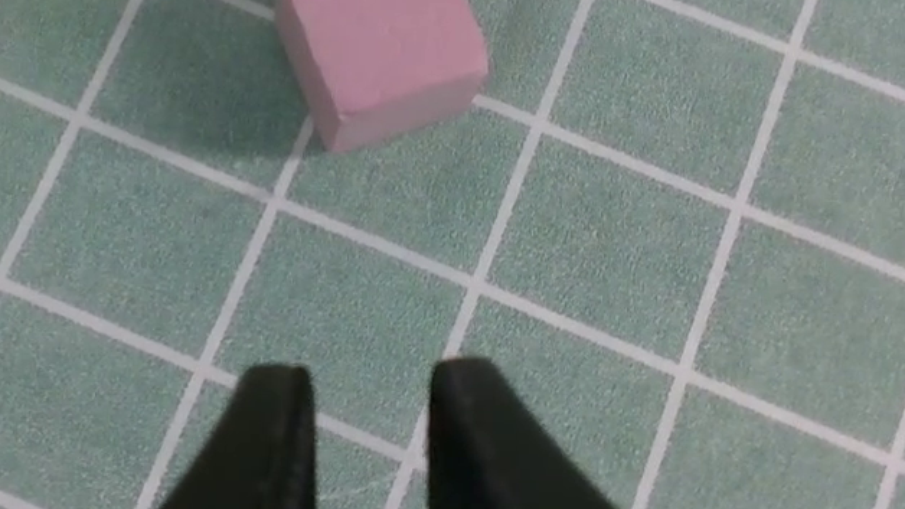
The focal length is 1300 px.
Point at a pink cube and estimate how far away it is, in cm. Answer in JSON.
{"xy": [378, 25], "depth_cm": 27.2}
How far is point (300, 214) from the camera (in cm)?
29.9
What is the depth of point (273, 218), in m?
0.298
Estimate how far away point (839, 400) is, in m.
0.294
